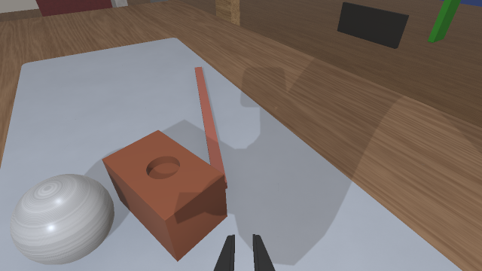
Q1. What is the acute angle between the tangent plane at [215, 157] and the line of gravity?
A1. ~90°

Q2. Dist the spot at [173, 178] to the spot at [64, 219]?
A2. ~6.4 cm

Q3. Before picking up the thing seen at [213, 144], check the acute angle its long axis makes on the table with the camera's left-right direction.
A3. ~78°

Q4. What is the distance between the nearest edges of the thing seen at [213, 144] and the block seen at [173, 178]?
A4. ~1.1 cm

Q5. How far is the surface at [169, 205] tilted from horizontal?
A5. ~0°

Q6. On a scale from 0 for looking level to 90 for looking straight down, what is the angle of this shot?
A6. ~38°

